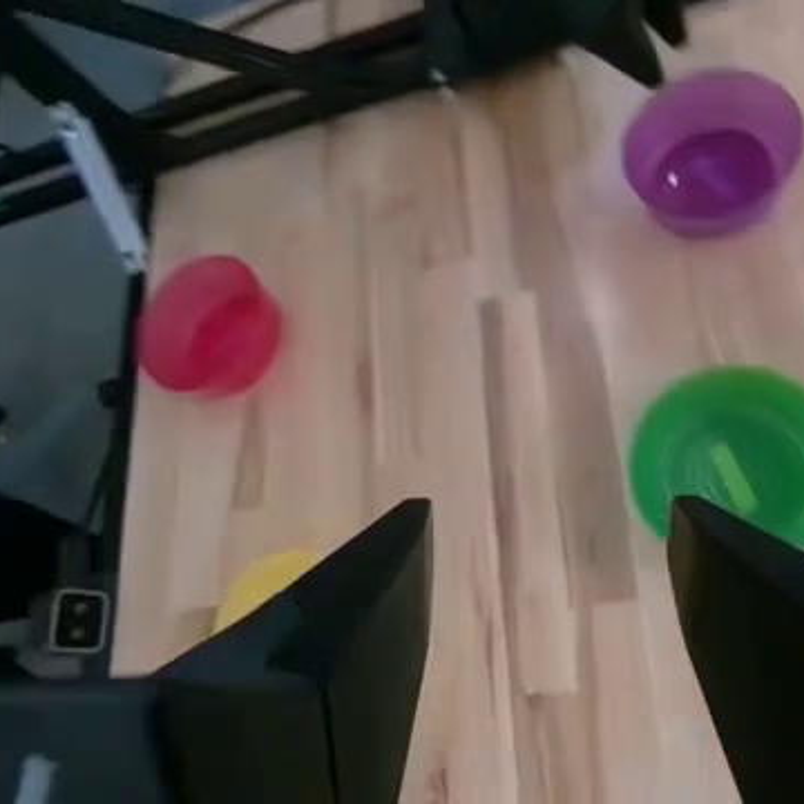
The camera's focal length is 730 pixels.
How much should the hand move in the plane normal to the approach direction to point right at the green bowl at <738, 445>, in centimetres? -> The gripper should go 14.5 cm to the right and 13.1 cm down.
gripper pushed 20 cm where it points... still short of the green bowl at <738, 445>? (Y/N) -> Y
